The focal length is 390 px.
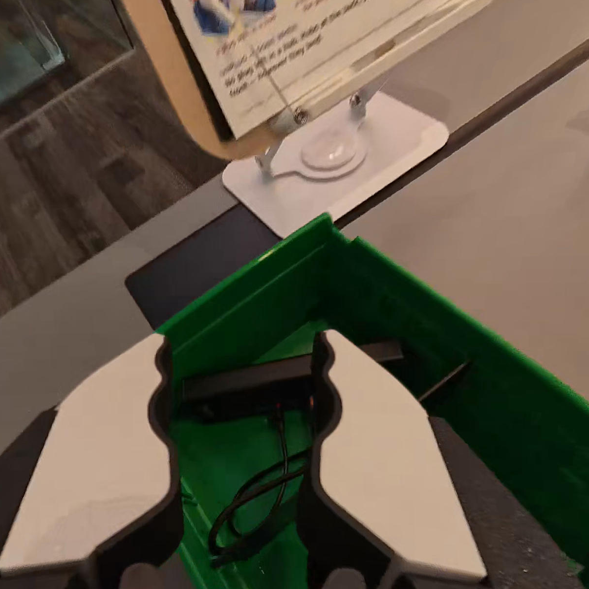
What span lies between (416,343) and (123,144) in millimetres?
2006

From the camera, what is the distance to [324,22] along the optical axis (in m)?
0.32

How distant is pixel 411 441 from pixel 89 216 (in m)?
1.86

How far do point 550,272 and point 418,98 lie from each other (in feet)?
0.92

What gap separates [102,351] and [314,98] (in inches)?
11.78

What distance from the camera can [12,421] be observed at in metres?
0.35

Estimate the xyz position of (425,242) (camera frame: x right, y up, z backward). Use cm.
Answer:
(12.3, 4.3, -41.4)

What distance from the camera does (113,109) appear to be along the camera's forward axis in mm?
2121

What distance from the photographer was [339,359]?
11.2 centimetres

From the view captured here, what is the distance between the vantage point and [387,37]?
0.35m

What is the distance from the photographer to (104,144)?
195.5 cm

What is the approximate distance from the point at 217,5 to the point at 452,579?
320 mm

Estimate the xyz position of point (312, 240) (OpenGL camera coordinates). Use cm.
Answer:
(1.1, 3.6, -31.4)

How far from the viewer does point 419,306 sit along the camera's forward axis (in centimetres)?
27.3

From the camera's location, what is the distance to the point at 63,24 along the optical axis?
286.9 centimetres

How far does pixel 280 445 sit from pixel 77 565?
27.1 cm

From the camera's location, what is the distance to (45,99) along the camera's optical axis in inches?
91.53

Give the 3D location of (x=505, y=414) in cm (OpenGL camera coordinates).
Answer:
(13.1, -7.9, -25.5)
